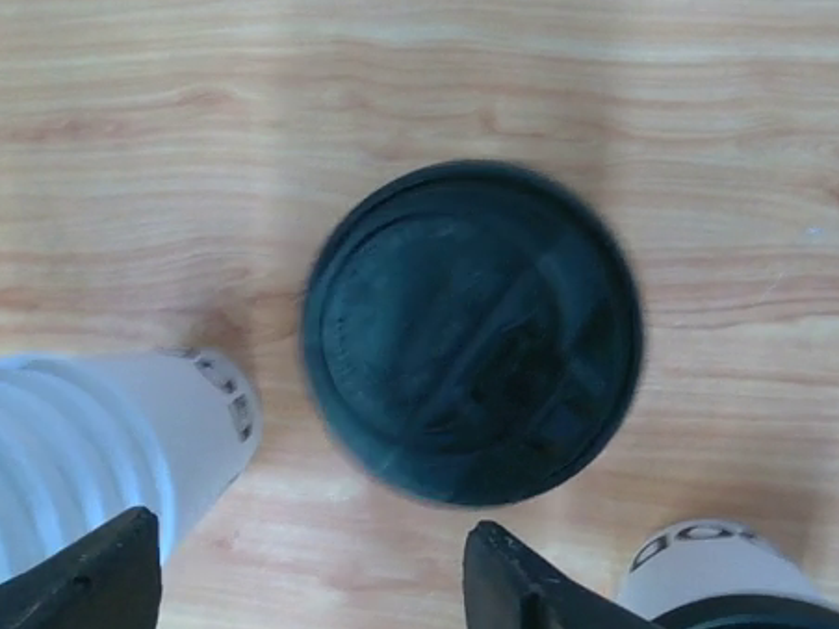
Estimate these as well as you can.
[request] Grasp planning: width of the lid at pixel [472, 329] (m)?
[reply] 0.085 meters
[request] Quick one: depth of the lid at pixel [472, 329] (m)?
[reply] 0.195 meters
